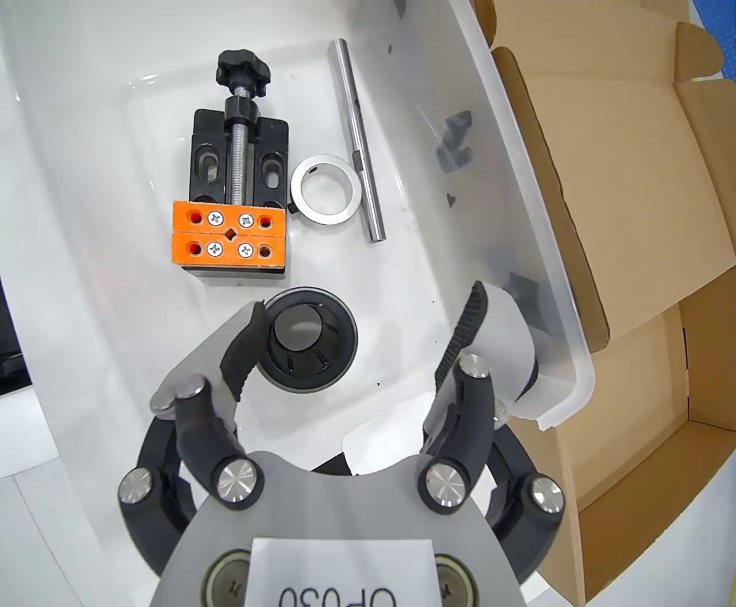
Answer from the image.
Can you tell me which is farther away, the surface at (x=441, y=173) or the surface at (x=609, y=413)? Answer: the surface at (x=609, y=413)
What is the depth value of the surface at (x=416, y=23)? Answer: 0.146 m
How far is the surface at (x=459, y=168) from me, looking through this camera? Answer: 0.160 m
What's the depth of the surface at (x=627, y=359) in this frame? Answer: 0.285 m
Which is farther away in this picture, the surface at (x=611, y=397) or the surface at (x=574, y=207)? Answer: the surface at (x=611, y=397)
